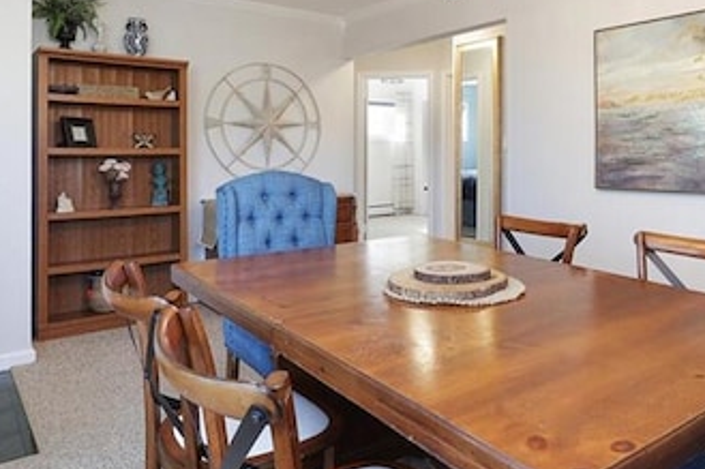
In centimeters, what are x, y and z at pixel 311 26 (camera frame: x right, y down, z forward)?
(-35, -189, 533)

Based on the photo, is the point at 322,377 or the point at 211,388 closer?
the point at 211,388

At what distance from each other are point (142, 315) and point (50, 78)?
11.5ft

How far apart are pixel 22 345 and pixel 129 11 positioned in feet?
7.85

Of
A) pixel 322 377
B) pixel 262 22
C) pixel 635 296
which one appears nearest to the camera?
pixel 322 377

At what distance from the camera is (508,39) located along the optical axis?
3643 mm

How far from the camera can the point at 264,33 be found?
514cm

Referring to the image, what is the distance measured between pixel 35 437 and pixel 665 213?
3004 mm

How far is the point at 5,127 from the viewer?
11.7ft

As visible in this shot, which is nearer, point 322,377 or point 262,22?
point 322,377

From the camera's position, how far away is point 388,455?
2112 millimetres

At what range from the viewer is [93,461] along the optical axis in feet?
8.53

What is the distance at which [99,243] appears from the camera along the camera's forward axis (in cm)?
460

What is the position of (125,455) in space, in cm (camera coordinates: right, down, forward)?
(-85, 83, 263)

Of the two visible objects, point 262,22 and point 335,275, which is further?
point 262,22

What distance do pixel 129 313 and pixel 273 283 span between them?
62cm

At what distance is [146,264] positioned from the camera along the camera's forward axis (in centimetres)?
477

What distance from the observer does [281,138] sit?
5322mm

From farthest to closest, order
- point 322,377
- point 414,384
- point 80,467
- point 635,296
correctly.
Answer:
point 80,467 > point 635,296 > point 322,377 > point 414,384

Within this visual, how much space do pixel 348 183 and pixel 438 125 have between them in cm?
144

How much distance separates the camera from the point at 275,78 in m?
5.24

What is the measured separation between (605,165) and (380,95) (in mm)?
6989

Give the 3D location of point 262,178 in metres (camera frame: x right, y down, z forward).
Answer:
(-0.40, -0.27, 2.83)
